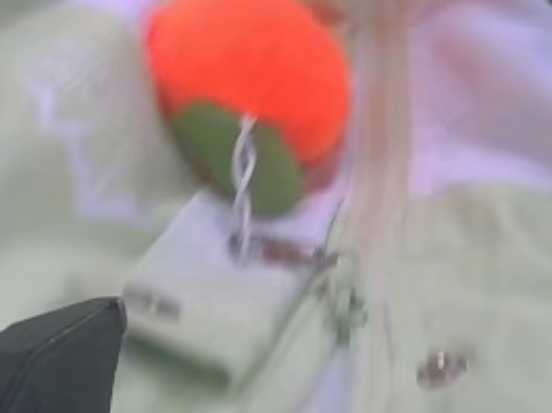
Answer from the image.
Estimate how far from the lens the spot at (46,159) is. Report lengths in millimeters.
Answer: Estimated at 200 millimeters.
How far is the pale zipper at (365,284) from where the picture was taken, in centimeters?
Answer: It's roughly 19.7 centimeters from the lens.
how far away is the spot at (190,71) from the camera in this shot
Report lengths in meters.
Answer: Close to 0.227 meters.
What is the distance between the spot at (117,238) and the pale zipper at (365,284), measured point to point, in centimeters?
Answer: Estimated: 6.1 centimeters.
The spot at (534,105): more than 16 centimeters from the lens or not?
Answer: Yes
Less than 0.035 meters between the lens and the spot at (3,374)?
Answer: No
